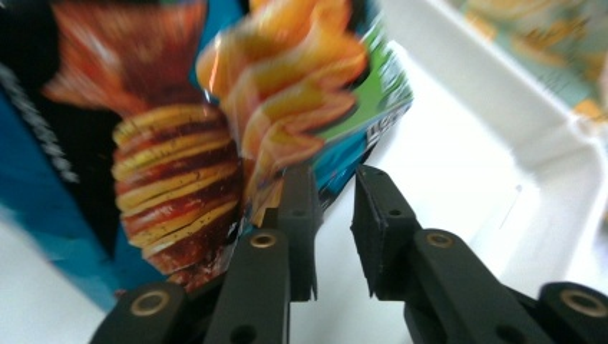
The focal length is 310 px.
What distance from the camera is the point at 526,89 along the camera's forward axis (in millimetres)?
167

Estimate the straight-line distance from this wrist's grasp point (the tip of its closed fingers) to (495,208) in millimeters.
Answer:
114

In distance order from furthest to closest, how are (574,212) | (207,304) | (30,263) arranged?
(574,212) → (30,263) → (207,304)

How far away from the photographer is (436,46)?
18.3 cm

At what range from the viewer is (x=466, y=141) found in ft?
0.61

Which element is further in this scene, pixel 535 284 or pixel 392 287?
pixel 535 284

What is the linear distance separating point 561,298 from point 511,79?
0.497ft

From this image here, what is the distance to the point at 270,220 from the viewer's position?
0.08 m

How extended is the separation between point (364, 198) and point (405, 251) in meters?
0.02

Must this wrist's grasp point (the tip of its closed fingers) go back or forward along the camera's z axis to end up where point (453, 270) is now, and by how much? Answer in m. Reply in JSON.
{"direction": "back", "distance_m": 0.055}

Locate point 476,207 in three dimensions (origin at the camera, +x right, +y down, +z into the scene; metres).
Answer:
(0.095, 0.019, 0.171)

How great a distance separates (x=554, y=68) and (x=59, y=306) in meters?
0.27

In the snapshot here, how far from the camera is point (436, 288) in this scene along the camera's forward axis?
0.06m

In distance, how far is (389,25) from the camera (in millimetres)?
193

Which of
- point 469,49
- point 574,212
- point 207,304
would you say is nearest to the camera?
point 207,304

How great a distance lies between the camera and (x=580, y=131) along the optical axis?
16.1 centimetres

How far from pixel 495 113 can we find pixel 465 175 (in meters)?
0.04

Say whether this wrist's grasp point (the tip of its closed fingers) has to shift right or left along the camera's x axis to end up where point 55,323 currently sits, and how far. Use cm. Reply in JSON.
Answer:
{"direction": "left", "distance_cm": 10.0}

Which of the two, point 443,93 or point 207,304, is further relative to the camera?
point 443,93

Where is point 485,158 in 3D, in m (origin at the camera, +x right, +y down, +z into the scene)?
(0.107, -0.008, 0.183)

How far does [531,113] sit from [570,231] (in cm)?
6.7

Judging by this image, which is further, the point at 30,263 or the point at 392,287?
the point at 30,263

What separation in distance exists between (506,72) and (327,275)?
145 millimetres

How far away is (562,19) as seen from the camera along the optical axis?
0.17 meters

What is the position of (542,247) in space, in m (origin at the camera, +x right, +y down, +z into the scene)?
(0.113, 0.036, 0.146)

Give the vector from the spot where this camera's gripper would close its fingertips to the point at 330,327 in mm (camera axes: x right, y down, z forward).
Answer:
(2, 60, 22)

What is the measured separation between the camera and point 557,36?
178 millimetres
